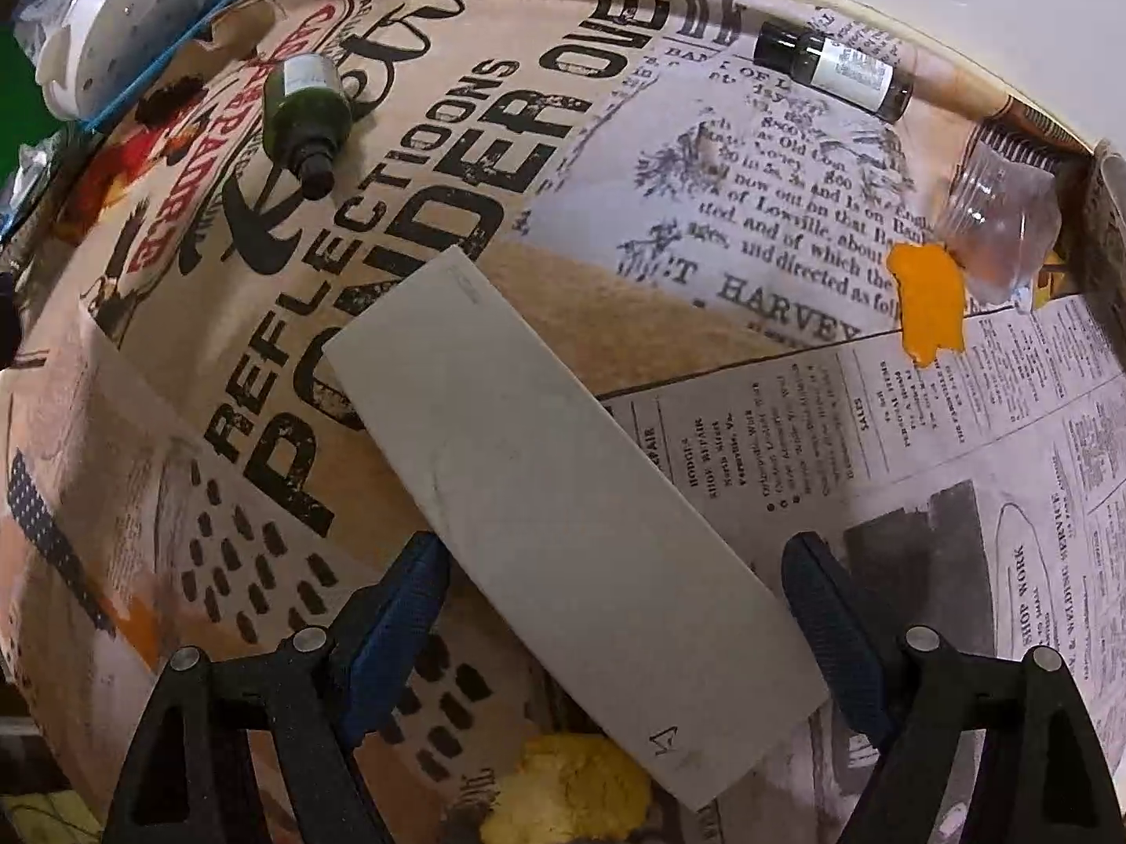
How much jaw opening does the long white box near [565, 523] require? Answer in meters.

roughly 0.046 meters

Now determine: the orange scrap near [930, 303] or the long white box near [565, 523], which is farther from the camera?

The more distant is the orange scrap.

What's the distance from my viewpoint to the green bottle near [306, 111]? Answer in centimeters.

Somewhere near 12.2 centimeters.

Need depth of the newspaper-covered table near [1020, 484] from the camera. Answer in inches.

Its depth is about 4.5 inches.

